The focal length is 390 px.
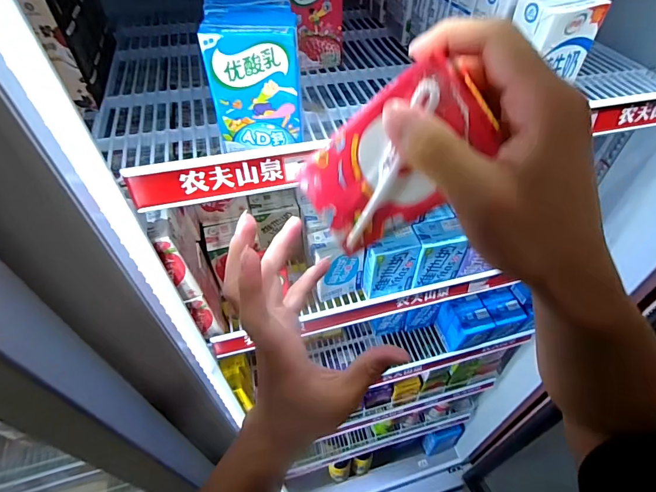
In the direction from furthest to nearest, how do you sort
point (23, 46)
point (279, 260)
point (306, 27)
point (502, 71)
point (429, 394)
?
point (429, 394), point (306, 27), point (279, 260), point (23, 46), point (502, 71)

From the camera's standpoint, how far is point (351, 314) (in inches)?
21.44

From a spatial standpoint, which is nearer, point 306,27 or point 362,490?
point 306,27

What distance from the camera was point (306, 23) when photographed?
0.423m

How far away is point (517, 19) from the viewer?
31.9 centimetres

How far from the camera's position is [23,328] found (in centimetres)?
24.1

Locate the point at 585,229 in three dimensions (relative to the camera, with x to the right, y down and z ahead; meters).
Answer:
(0.120, -0.007, 0.172)

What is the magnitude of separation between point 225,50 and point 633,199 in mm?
559

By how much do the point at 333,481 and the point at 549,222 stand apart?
1.311 m

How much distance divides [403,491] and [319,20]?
54.75 inches

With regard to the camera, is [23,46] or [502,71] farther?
[23,46]

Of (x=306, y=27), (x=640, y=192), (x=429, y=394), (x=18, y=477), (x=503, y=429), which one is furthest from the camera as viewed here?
(x=503, y=429)

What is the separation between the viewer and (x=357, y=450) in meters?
1.081

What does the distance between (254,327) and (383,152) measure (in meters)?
0.128

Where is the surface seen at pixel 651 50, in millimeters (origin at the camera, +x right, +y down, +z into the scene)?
(400, -241, 454)

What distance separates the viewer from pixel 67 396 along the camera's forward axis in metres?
0.272

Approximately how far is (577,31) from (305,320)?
1.405ft

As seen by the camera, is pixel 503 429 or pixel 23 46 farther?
pixel 503 429

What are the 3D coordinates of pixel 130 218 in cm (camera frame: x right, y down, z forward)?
(-15.0, -2.1, 30.6)

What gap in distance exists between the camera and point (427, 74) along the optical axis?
0.178 metres

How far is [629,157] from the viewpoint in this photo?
0.510m

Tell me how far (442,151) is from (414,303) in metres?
0.402

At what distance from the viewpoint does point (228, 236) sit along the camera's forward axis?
0.498 metres
